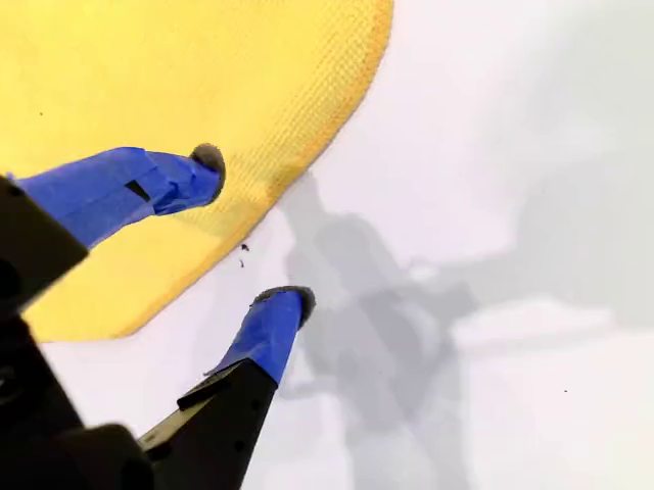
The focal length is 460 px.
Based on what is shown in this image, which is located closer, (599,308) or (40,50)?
(599,308)

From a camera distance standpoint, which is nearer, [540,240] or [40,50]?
[540,240]

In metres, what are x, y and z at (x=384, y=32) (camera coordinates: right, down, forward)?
(0.018, -0.072, 0.157)

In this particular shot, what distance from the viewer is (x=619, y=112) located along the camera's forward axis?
5.22 inches

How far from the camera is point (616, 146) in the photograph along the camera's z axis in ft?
0.441

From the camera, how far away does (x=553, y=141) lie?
0.458 feet

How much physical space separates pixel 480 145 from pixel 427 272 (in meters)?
0.046

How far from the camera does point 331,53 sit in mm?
164

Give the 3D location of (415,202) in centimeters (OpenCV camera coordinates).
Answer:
(3.0, -1.5, 16.4)

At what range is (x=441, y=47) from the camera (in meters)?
0.149

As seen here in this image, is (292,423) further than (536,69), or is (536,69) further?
(292,423)

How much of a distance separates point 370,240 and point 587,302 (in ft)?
0.239

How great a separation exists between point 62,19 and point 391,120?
0.170 meters

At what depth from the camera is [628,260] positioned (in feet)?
0.443

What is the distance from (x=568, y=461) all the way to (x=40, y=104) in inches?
11.21

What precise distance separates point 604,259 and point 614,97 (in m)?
0.047

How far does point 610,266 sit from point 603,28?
6.8cm

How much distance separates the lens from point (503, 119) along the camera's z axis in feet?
0.480

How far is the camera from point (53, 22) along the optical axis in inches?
8.66

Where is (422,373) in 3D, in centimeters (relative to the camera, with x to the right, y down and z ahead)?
(3.4, 4.8, 17.2)

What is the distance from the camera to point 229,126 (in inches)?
7.33
